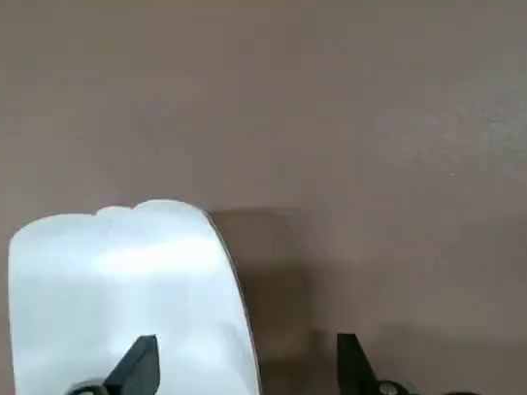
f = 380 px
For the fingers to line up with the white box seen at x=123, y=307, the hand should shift 2 inches to the left.
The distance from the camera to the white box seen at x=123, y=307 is 7 inches.
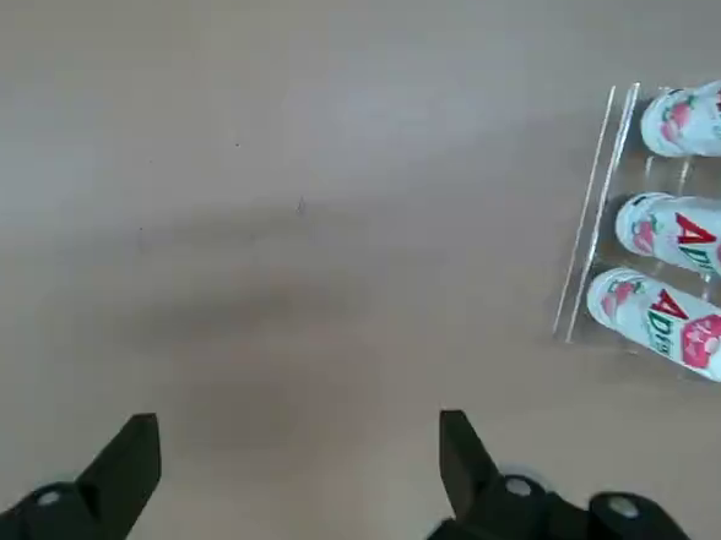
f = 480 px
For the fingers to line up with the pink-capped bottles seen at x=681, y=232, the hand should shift 12 inches to the right.
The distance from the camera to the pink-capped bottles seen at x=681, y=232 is 16 inches.
